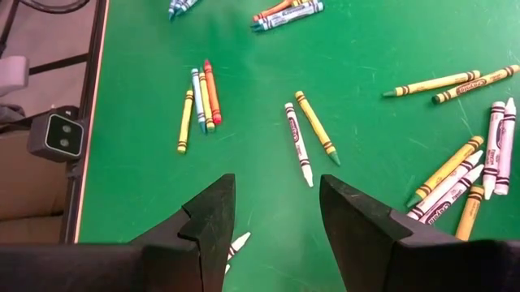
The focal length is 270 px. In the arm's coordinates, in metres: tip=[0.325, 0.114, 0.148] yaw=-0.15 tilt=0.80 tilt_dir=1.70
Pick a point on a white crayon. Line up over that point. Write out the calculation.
White crayon: at (423, 207)
Spot straight below the gripper: (315, 226)
Error right in the image: about 0.092 m
Error up in the image: about 0.013 m
Image right, in the arm's axes = (cos(yaw), sin(yaw)) = (cos(-0.15), sin(-0.15)) = (0.989, -0.149)
Image up, in the arm's axes = (-sin(yaw), cos(yaw)) = (0.149, 0.989)
Move = error right * image right + error up * image up = 0.092 * (0.989, -0.149) + 0.013 * (0.149, 0.989) = (0.093, -0.001) m
New position = tip + move = (0.325, 0.114) + (0.093, -0.001) = (0.418, 0.113) m
Length of the move = sqrt(0.093^2 + (-0.001)^2) = 0.093 m
Already lined up (within 0.02 m)? 0.093 >= 0.02, so no
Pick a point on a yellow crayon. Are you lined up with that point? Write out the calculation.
Yellow crayon: at (506, 72)
Spot straight below the gripper: (315, 226)
Error right in the image: about 0.189 m
Error up in the image: about 0.136 m
Image right, in the arm's axes = (cos(yaw), sin(yaw)) = (cos(-0.15), sin(-0.15)) = (0.989, -0.149)
Image up, in the arm's axes = (-sin(yaw), cos(yaw)) = (0.149, 0.989)
Move = error right * image right + error up * image up = 0.189 * (0.989, -0.149) + 0.136 * (0.149, 0.989) = (0.207, 0.106) m
New position = tip + move = (0.325, 0.114) + (0.207, 0.106) = (0.532, 0.220) m
Length of the move = sqrt(0.207^2 + 0.106^2) = 0.233 m
Lined up (within 0.02 m)? 0.233 >= 0.02, so no
